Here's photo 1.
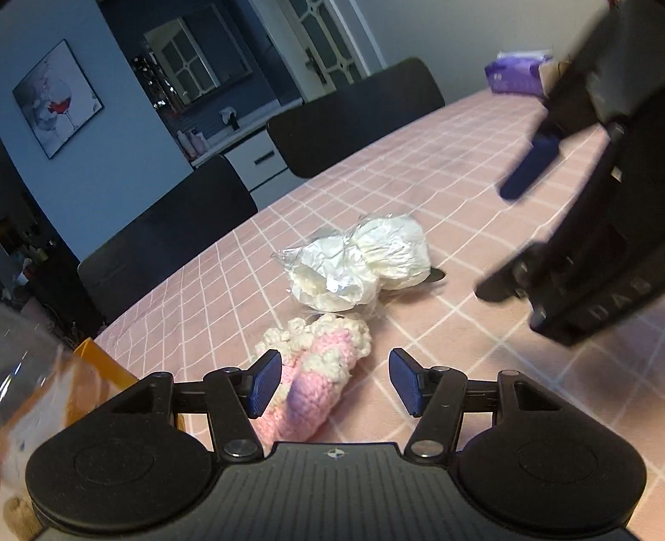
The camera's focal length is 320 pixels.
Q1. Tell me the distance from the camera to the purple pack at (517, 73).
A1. 0.484m.

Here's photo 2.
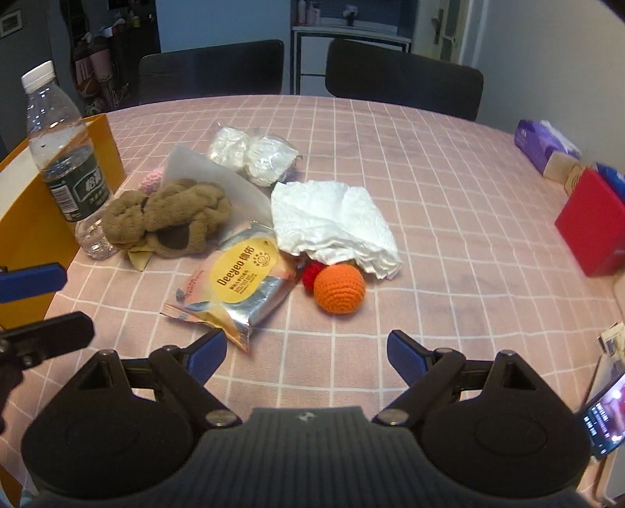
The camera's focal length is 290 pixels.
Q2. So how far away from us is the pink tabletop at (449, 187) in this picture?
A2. 0.382m.

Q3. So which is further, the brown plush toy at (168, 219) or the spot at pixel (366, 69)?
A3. The spot at pixel (366, 69).

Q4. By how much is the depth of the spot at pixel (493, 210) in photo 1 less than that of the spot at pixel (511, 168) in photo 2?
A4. 0.167m.

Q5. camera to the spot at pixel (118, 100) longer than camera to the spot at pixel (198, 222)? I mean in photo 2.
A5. Yes.

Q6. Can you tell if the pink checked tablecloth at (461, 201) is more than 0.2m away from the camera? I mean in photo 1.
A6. Yes.

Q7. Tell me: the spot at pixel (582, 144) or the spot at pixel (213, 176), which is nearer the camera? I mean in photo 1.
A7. The spot at pixel (582, 144).

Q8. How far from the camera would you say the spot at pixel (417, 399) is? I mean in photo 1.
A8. 0.100m.

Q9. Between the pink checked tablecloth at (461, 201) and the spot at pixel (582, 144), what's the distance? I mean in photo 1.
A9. 0.212m.

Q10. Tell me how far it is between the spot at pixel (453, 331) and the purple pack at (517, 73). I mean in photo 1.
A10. 0.610m.

